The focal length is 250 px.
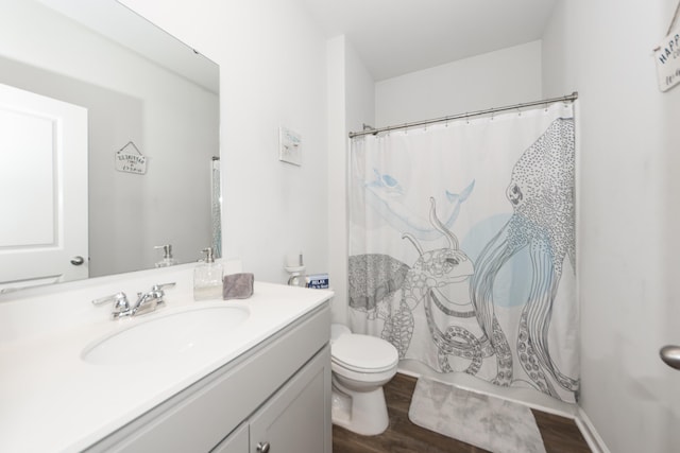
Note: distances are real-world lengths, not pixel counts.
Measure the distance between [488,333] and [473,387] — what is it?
1.26ft

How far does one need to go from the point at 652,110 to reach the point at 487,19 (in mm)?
1445

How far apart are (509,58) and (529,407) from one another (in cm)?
258

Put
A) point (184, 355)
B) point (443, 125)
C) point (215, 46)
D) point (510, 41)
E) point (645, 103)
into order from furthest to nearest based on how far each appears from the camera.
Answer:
1. point (510, 41)
2. point (443, 125)
3. point (215, 46)
4. point (645, 103)
5. point (184, 355)

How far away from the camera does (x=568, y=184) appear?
55.6 inches

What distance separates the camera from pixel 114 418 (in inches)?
14.7

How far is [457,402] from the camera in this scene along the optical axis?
1.54 metres

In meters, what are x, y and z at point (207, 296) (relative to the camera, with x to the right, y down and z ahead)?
(-0.50, 0.26, 0.96)

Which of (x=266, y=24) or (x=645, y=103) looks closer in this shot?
(x=645, y=103)

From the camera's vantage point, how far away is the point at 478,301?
1.62m

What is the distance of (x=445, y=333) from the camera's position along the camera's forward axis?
5.59ft

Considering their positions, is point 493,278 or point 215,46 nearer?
point 215,46

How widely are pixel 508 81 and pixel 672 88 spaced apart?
1.65 m

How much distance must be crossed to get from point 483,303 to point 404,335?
581mm

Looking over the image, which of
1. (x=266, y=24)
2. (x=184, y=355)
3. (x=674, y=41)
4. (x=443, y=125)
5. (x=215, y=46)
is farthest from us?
(x=443, y=125)

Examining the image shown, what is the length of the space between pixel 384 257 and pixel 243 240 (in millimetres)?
1037

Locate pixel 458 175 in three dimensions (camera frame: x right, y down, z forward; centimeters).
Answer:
(77, -33, 167)

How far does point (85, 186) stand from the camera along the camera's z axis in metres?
0.77

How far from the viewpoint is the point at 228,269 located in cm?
115

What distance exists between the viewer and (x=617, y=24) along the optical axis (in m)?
1.04

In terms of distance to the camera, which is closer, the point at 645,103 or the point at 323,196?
the point at 645,103

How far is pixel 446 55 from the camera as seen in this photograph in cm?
224

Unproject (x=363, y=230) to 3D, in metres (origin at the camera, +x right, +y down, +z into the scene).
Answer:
(0.18, 0.03, 1.95)
